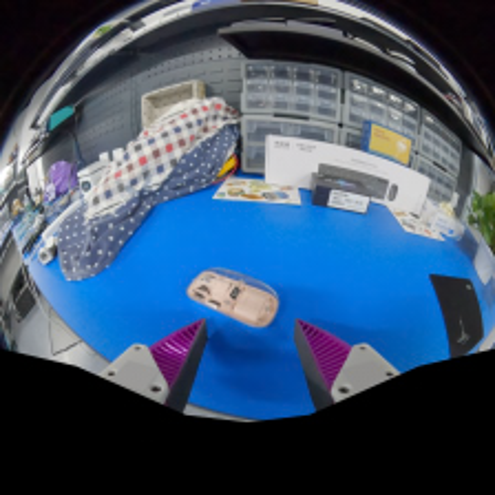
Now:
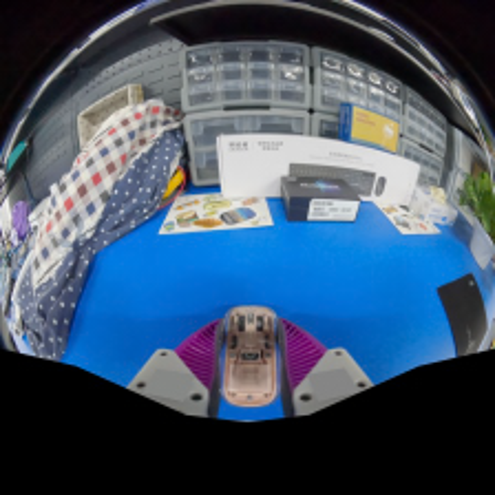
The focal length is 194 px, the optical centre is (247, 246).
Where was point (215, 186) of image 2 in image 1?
[260, 175]
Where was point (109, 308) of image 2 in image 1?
[165, 237]
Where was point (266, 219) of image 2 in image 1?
[296, 200]
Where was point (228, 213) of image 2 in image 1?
[268, 192]
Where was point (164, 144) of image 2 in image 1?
[224, 134]
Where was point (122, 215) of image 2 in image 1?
[184, 180]
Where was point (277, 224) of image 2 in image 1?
[304, 205]
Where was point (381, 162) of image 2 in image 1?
[394, 172]
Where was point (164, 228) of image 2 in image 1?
[217, 195]
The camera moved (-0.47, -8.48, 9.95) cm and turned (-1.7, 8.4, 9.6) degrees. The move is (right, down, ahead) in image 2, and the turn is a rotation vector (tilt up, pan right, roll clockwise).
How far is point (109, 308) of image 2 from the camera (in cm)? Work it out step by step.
Match in image 1: (165, 237)
Lens distortion: too large to triangulate
Depth by eye ≈ 21.2 cm
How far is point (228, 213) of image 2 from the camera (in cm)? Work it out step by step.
Match in image 1: (268, 192)
Lens distortion: small
With the camera's turn undone = (268, 192) rotated by (1.7, -8.4, -9.6) degrees = (230, 185)
Shift in y = 185 − 213 = -28 px
Pixels from centre = 185 − 246 = -61 px
Depth = (focal length × move down − pixels from centre × move ahead) / shift = (194 × (-8.48) − (-61) × 9.95) / (-28) = (-1645.12 − (-606.95)) / (-28) = -1038.17 / (-28) = 37.1 cm
